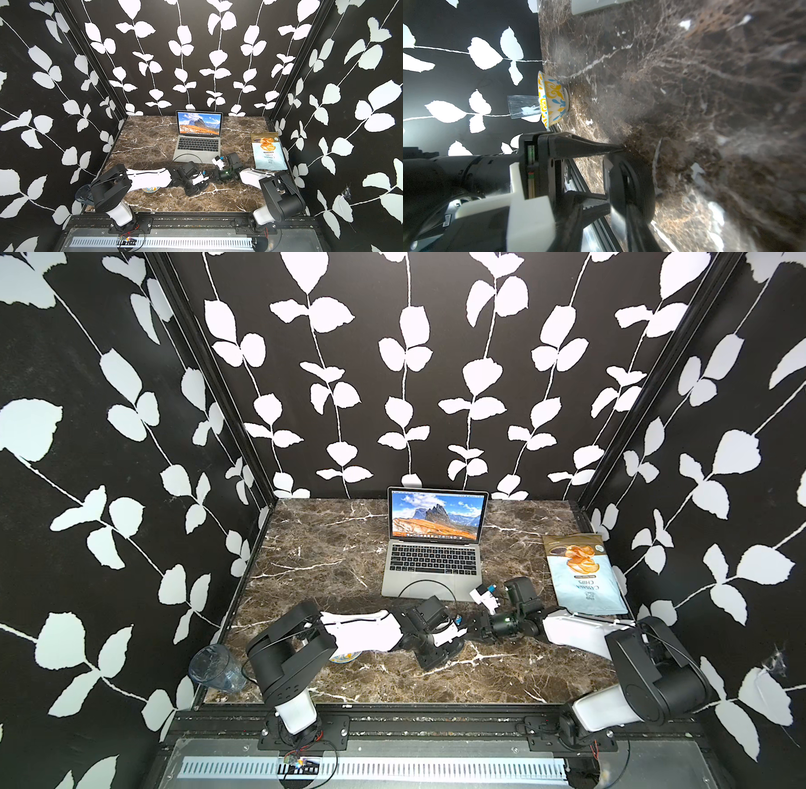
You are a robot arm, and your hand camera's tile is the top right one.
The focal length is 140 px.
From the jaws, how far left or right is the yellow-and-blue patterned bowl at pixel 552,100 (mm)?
103 left
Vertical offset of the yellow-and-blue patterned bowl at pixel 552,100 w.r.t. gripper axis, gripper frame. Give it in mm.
10 up
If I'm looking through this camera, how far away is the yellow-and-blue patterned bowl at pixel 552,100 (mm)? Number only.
284
